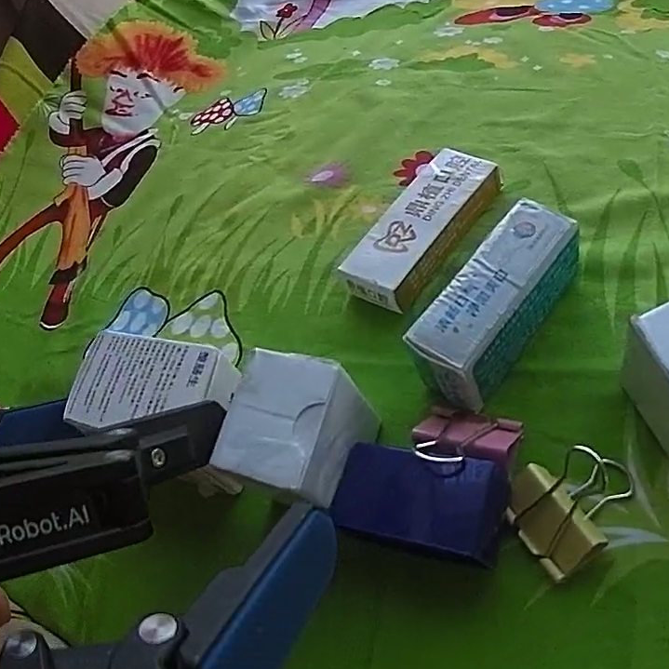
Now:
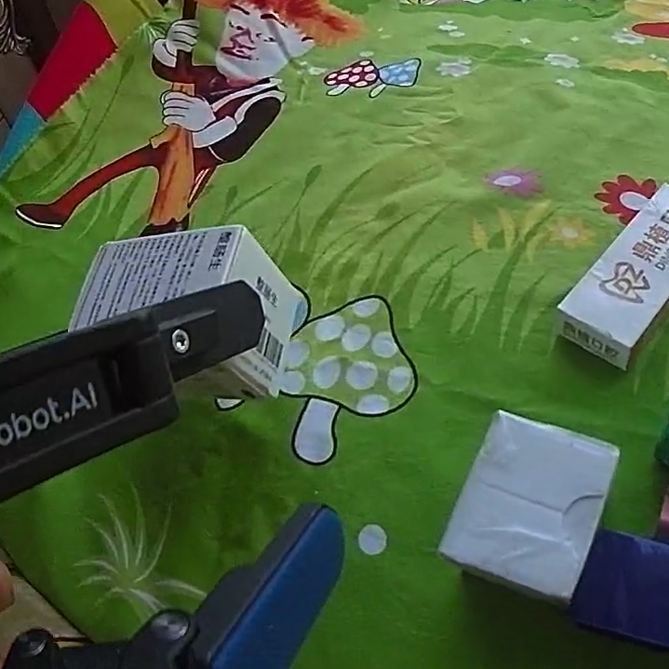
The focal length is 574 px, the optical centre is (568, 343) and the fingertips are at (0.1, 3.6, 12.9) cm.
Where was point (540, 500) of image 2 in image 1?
[278, 413]
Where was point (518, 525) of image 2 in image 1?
[263, 434]
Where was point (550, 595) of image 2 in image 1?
[285, 489]
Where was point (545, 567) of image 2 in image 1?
[279, 464]
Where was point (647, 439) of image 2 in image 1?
[416, 369]
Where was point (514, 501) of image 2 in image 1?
[260, 416]
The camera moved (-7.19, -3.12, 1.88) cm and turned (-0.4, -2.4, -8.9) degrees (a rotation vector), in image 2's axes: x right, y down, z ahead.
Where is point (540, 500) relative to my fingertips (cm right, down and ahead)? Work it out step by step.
Same point in image 1: (278, 413)
Lens distortion: too large to triangulate
Depth by eye: about 13.3 cm
Right of the camera: about -0.7 cm
Down from the camera: about 3.8 cm
Offset = (right, down, depth) - fingertips = (-0.7, 3.8, 13.3) - (0.1, 3.6, 12.9) = (-0.8, 0.2, 0.4) cm
If I closed now, would that point be between the fingertips? yes
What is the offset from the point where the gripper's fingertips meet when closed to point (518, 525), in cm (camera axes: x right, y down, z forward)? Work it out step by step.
Same point in image 1: (263, 434)
Lens distortion: too large to triangulate
Depth by eye: about 13.0 cm
Right of the camera: about -1.2 cm
Down from the camera: about 4.3 cm
Offset = (right, down, depth) - fingertips = (-1.2, 4.3, 13.0) - (0.1, 3.6, 12.9) = (-1.3, 0.7, 0.1) cm
If I closed now, would that point be between the fingertips? yes
